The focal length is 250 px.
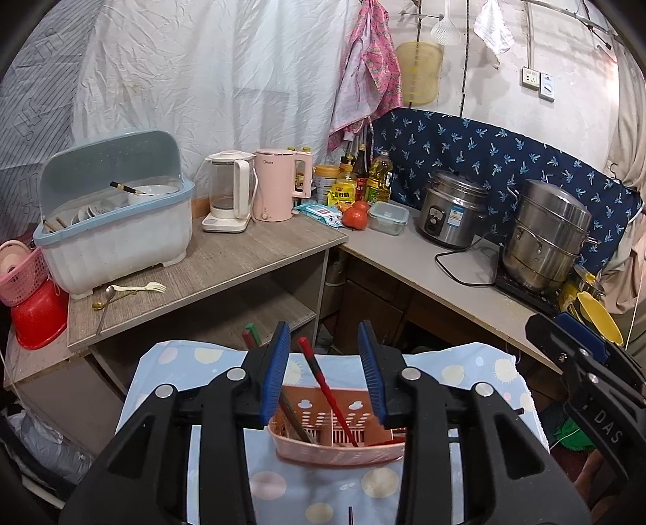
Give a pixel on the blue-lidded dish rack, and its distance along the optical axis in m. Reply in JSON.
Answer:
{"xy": [116, 226], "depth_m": 0.358}

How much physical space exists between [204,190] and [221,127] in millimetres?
223

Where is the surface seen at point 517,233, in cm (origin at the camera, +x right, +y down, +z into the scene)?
(60.8, -9.1, 59.9)

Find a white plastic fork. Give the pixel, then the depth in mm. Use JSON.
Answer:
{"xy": [148, 287], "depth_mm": 430}

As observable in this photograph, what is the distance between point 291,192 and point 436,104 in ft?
2.98

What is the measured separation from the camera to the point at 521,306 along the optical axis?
59.2 cm

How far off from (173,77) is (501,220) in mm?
1370

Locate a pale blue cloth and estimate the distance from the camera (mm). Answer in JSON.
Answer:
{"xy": [193, 364], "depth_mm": 363}

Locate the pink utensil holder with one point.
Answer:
(339, 444)

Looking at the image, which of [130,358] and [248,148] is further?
[248,148]

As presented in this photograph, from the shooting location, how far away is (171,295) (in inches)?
17.29

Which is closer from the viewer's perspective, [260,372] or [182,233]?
[260,372]

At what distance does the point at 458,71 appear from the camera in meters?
0.82

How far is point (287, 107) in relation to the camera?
842 mm

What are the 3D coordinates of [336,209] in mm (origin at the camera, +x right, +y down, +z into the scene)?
(49, -202, 933)

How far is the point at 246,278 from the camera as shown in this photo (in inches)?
21.52

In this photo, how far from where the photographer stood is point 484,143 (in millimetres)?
822

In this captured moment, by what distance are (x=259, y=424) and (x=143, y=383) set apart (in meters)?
0.41

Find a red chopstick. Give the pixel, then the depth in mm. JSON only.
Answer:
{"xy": [327, 396], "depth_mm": 227}

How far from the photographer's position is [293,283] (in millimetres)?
1005

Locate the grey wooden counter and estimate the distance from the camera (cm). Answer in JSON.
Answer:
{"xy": [225, 263], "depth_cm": 56.7}

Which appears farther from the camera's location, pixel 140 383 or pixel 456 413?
pixel 140 383

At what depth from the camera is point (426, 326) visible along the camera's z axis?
0.75 meters
